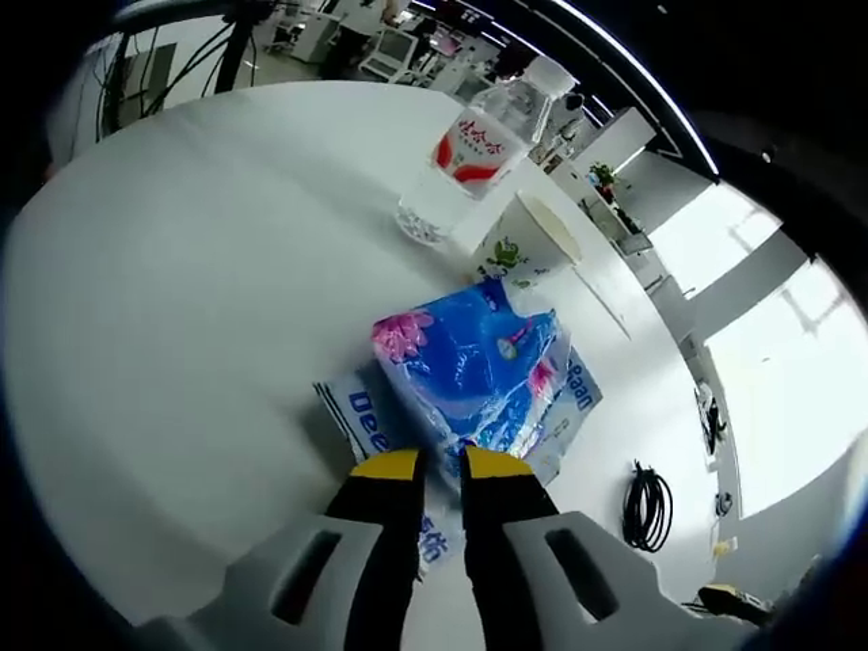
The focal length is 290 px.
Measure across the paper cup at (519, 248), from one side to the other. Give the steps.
Physical span ≈ 5.5 cm
Opposite edges: (495, 224), (547, 276)
Span in pixels = √((547 - 495)² + (276 - 224)²) = 74 px
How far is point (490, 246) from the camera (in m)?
0.214
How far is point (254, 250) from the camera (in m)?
0.139
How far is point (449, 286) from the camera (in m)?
0.222
